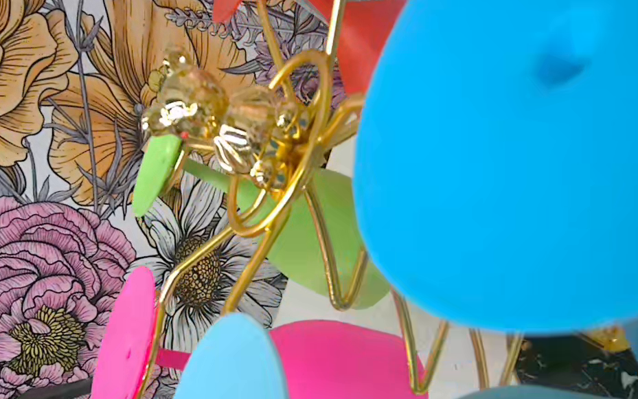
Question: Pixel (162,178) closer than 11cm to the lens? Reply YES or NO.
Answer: NO

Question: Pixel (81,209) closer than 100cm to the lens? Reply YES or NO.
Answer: YES

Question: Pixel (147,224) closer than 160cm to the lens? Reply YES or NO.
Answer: YES

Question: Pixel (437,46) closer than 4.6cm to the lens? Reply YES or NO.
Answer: NO

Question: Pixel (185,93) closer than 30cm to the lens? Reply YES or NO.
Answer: YES

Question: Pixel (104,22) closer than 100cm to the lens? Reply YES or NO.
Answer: YES

